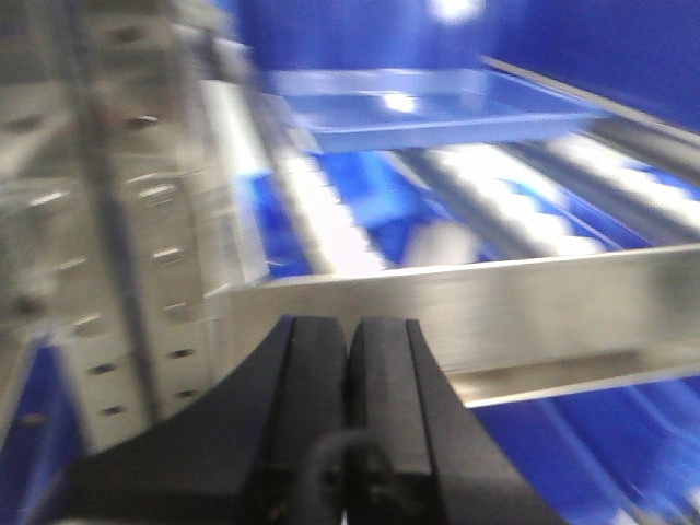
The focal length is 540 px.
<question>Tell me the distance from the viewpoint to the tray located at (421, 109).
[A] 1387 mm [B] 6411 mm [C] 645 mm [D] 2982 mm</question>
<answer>[C]</answer>
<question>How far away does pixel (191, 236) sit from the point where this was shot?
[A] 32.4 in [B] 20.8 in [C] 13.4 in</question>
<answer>[C]</answer>
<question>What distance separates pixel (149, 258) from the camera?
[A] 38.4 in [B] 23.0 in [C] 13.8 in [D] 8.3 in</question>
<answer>[C]</answer>
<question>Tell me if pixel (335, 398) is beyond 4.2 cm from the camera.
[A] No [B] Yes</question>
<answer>[B]</answer>
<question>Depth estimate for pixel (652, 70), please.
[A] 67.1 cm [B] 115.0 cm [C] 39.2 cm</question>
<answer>[A]</answer>
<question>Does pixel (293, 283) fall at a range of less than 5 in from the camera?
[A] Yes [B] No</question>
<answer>[B]</answer>
